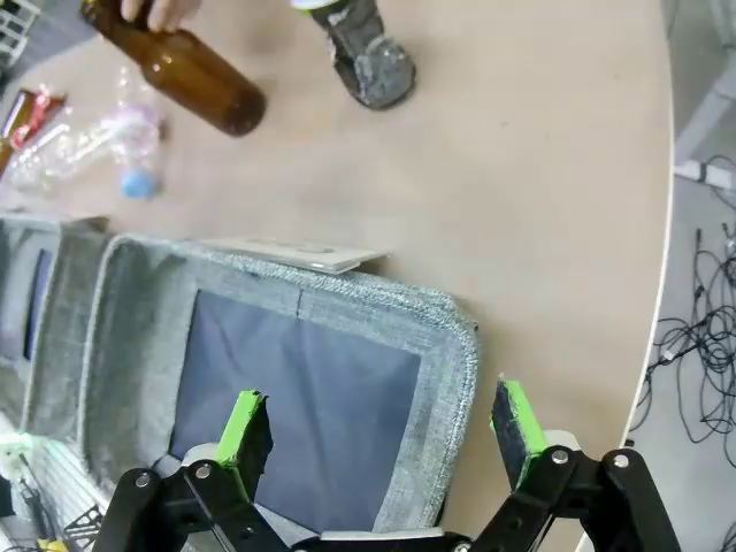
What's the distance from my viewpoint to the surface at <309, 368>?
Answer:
Its depth is about 303 millimeters.
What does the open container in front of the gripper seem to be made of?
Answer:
It seems to be made of woven fabric.
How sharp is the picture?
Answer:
The picture is a little soft and blurry, though the main objects are still easy to make out.
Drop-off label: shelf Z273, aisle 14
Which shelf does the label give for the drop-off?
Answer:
Shelf Z273
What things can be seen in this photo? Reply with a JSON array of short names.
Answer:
["brown bottle", "clear plastic bottles", "grey fabric bin", "table", "hand", "black cables", "gripper jaws"]
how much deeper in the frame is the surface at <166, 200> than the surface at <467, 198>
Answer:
Estimated 105 millimeters.
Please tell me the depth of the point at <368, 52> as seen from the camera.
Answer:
The camera is 253 millimeters from the point at <368, 52>.
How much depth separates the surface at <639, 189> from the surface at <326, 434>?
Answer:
52 millimeters behind.
